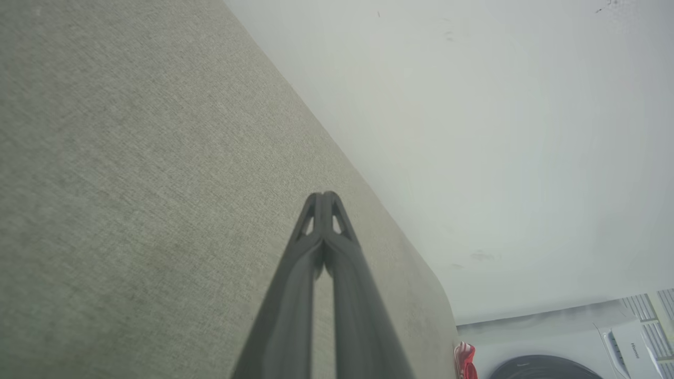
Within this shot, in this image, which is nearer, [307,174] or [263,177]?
[263,177]

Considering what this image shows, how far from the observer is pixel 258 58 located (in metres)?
0.354

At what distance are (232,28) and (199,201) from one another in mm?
261

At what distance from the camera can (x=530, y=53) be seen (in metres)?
0.498

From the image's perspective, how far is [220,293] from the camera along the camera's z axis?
173 millimetres

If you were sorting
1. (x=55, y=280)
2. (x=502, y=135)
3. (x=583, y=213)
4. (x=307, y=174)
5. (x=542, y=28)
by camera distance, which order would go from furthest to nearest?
(x=583, y=213) > (x=502, y=135) > (x=542, y=28) > (x=307, y=174) > (x=55, y=280)

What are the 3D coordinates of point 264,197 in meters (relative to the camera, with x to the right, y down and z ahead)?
(-0.066, 0.015, 0.238)

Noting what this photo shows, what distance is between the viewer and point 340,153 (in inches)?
17.47

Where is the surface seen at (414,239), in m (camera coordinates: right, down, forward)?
(0.264, 0.195, 0.866)

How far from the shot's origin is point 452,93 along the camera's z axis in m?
0.560

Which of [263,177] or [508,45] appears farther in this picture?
[508,45]

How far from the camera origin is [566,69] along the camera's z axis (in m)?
0.509

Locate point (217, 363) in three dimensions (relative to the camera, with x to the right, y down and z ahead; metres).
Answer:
(-0.073, 0.114, 0.158)

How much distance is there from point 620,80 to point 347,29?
0.582 metres

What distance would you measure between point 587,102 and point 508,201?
30.4cm

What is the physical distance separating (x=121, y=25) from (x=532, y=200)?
0.913 metres

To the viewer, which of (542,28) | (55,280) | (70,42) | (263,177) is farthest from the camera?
(542,28)

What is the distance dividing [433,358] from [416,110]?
48.3cm

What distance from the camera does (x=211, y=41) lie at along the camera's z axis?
275mm

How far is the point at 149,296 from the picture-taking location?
14.0 centimetres

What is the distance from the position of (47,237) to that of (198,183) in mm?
86

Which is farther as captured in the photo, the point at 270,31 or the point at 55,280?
the point at 270,31

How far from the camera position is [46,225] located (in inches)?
4.52
